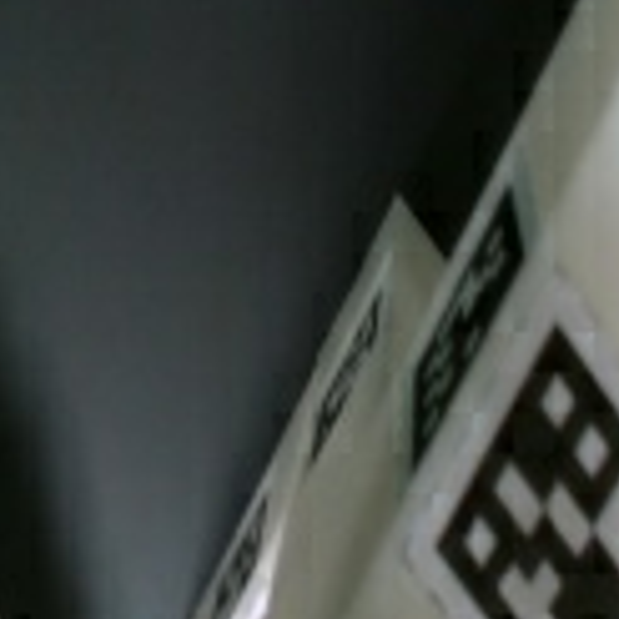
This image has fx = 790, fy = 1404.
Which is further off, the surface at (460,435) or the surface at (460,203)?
surface at (460,203)

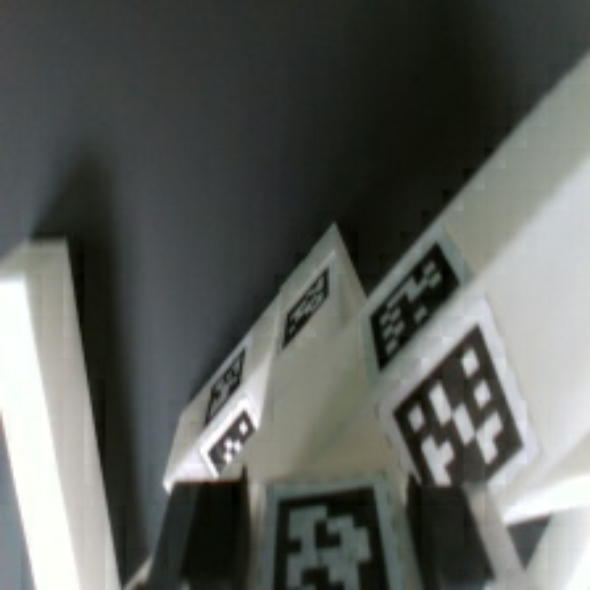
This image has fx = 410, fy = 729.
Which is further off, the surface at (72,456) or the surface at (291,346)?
surface at (72,456)

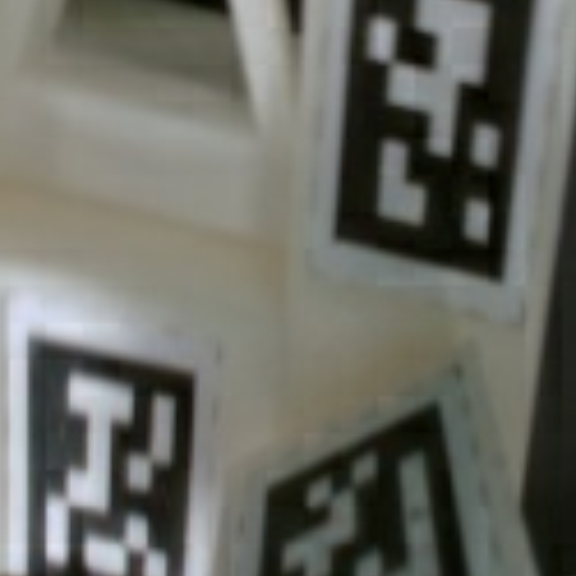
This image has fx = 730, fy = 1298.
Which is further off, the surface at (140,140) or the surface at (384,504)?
surface at (140,140)

